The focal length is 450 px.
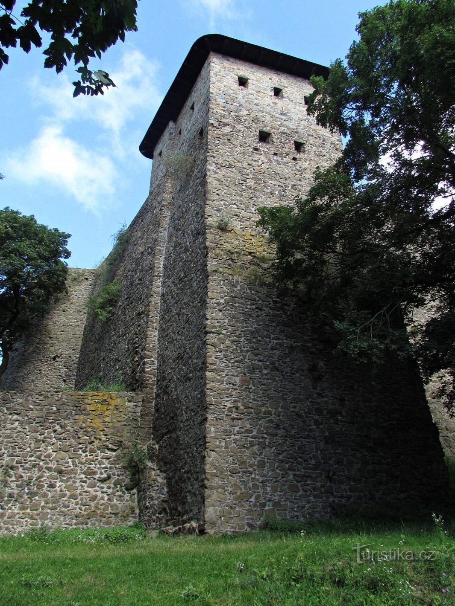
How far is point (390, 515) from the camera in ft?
28.0

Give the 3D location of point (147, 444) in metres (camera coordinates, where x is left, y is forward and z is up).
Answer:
(1.84, 10.39, -3.25)

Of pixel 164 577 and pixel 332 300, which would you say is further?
pixel 332 300

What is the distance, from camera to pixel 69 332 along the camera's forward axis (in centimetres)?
2029

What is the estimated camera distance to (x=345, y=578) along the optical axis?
477 cm

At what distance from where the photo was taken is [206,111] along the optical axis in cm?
1338

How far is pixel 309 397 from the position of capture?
929 cm

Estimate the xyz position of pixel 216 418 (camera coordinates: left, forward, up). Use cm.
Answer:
(21, 831, -211)

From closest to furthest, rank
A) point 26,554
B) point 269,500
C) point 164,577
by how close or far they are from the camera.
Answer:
point 164,577, point 26,554, point 269,500

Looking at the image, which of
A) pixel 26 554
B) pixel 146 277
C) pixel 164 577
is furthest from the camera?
pixel 146 277

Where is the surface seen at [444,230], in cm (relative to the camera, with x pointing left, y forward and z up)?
(-424, 876, 143)

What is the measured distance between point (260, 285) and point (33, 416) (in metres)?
5.84

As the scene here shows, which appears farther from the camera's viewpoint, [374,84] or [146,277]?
[146,277]

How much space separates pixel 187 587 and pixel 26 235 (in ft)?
54.4

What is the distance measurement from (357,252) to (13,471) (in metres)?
8.49

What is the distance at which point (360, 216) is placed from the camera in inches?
366

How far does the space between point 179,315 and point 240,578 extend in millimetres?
6480

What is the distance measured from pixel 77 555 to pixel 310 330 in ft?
20.3

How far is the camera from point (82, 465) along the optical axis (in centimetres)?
980

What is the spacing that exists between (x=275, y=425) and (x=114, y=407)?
13.6 feet

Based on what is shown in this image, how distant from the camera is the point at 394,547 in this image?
548 centimetres

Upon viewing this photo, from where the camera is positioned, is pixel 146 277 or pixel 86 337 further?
pixel 86 337

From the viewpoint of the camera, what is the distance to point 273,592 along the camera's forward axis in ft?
15.4
